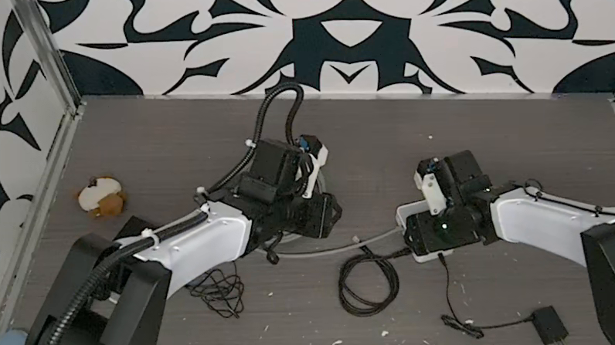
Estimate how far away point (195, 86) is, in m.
1.271
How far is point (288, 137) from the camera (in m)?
0.857
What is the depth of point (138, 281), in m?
0.495
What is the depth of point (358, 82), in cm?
127.1
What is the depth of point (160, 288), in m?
0.502
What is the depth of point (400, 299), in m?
0.957
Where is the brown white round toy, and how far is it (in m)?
(103, 197), 1.042 m
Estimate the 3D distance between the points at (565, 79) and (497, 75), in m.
0.154
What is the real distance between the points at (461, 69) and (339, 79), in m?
0.259
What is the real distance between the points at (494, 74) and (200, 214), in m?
0.829
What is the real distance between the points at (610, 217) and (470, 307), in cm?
40.5
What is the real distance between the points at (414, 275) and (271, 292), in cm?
23.8
